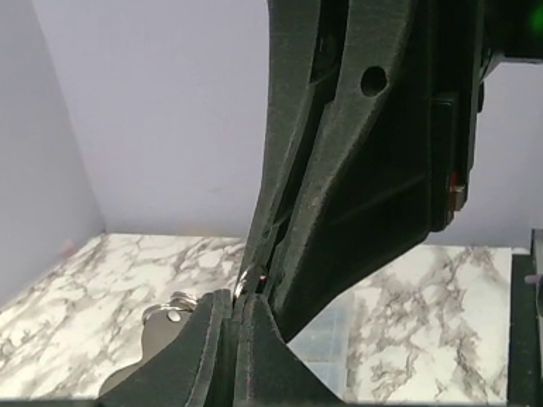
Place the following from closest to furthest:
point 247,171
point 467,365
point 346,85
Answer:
point 346,85
point 467,365
point 247,171

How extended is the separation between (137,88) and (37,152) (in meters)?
0.20

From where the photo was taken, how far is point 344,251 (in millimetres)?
180

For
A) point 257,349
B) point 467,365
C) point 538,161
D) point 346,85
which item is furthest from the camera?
point 538,161

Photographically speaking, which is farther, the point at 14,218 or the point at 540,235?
the point at 14,218

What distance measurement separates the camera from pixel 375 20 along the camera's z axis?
170 mm

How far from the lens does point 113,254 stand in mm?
942

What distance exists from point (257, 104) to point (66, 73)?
346mm

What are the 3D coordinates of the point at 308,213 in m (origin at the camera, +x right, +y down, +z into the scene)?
(0.011, 0.003, 0.165)

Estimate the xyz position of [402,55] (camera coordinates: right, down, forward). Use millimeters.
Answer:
(39, -44, 169)

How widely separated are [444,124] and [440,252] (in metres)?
0.62

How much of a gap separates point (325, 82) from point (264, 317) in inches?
3.49

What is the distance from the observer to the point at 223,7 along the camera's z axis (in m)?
0.80

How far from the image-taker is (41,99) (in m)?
0.92

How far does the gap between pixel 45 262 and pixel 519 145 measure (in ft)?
2.48

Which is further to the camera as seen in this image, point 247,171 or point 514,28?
point 247,171

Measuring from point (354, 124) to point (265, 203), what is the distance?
0.118 ft

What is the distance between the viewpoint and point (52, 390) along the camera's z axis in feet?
2.05

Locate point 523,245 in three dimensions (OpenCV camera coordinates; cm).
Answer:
(35.9, 6.1, 78.7)

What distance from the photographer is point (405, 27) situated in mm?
167

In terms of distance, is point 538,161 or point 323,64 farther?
point 538,161

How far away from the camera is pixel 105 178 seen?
1012 mm

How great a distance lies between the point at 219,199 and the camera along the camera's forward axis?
37.01 inches
